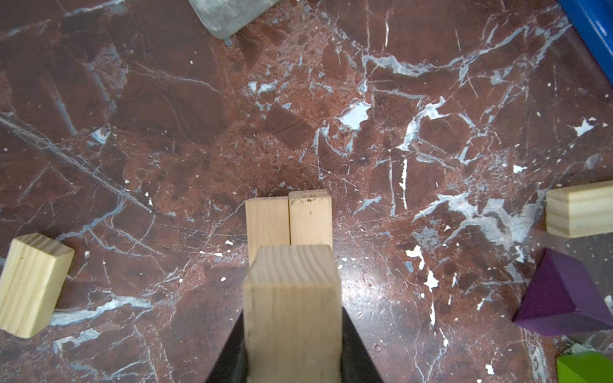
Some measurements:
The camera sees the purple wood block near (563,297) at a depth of 150 mm.
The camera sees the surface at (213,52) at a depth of 148 mm.
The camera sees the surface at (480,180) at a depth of 162 mm.
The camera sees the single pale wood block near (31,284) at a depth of 146 mm.
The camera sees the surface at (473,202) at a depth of 164 mm.
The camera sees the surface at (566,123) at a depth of 160 mm.
